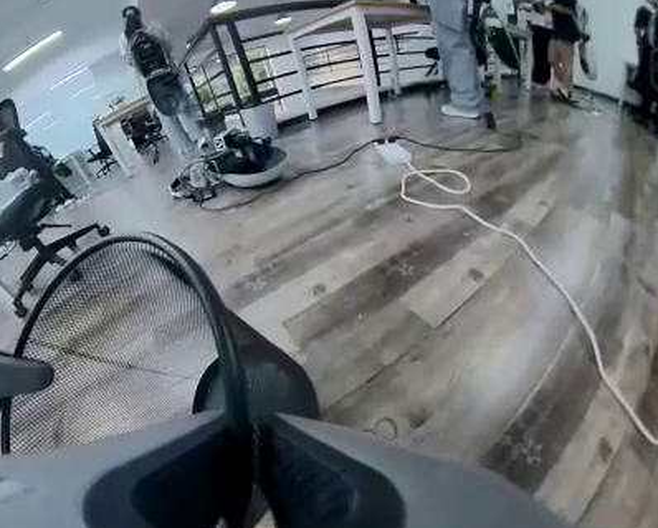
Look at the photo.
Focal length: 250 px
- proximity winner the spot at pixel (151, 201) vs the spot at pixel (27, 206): spot at pixel (27, 206)
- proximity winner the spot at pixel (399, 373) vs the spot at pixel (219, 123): spot at pixel (399, 373)
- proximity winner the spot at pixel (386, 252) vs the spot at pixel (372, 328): spot at pixel (372, 328)
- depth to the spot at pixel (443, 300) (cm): 51.2
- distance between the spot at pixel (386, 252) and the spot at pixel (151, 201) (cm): 148.5
